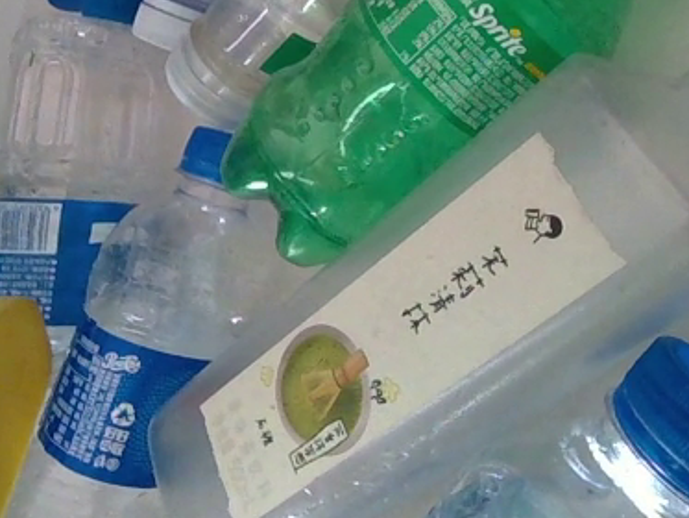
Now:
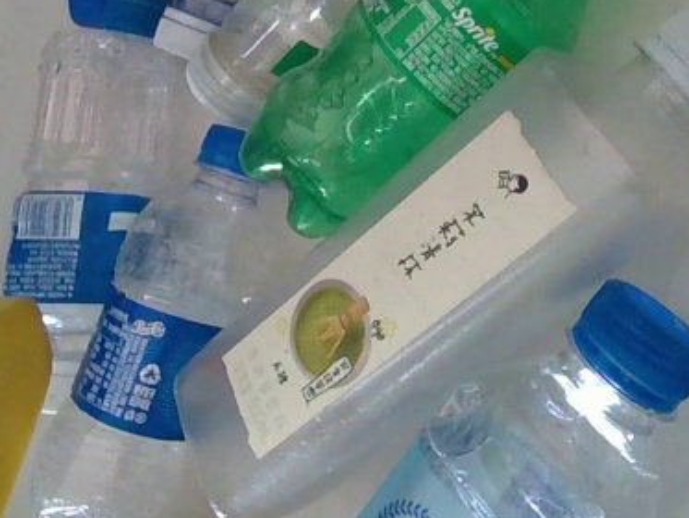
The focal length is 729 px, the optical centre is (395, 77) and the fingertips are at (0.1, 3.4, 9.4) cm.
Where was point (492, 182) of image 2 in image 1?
[517, 222]
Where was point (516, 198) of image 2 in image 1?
[547, 244]
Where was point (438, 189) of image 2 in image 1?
[451, 227]
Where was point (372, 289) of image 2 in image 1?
[371, 342]
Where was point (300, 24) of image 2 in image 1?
[292, 16]
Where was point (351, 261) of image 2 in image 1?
[348, 306]
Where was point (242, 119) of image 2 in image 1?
[229, 121]
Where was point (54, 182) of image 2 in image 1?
[28, 188]
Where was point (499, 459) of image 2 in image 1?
out of view
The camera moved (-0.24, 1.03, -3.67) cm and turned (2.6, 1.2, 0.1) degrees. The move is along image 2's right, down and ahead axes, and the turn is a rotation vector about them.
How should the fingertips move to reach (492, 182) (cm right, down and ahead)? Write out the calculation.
Match in image 1: (517, 222)
Lens distortion: small
Without the rotation = (517, 222) rotated by (-2.6, -1.2, -0.1) degrees = (503, 256)
Shift in y = 256 − 182 = 74 px
Pixels from centre = 256 − 77 = 179 px
Depth = (focal length × move down − pixels from centre × move ahead) ÷ shift = (729 × 1.03 − 179 × (-3.67)) ÷ 74 = (750.87 − (-656.93)) ÷ 74 = 1407.8 ÷ 74 = 19.0 cm
Right of the camera = (x − centre x) × depth ÷ focal length = (492 − 395) × 19.0 ÷ 729 = 2.5 cm
Down from the camera = (y − centre y) × depth ÷ focal length = (182 − 77) × 19.0 ÷ 729 = 2.7 cm
Offset = (right, down, depth) − fingertips = (2.5, 2.7, 19.0) − (0.1, 3.4, 9.4) = (2.4, -0.7, 9.6) cm
Between the fingers? no
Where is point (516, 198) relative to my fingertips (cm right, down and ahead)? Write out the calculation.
Match in image 1: (547, 244)
Lens distortion: small
Without the rotation = (547, 244) rotated by (-2.6, -1.2, -0.1) degrees = (533, 278)
Shift in y = 278 − 198 = 80 px
Pixels from centre = 278 − 77 = 201 px
Depth = (focal length × move down − pixels from centre × move ahead) ÷ shift = (729 × 1.03 − 201 × (-3.67)) ÷ 80 = (750.87 − (-737.67)) ÷ 80 = 1488.54 ÷ 80 = 18.6 cm
Right of the camera = (x − centre x) × depth ÷ focal length = (516 − 395) × 18.6 ÷ 729 = 3.1 cm
Down from the camera = (y − centre y) × depth ÷ focal length = (198 − 77) × 18.6 ÷ 729 = 3.1 cm
Offset = (right, down, depth) − fingertips = (3.1, 3.1, 18.6) − (0.1, 3.4, 9.4) = (3.0, -0.3, 9.2) cm
Between the fingers? no
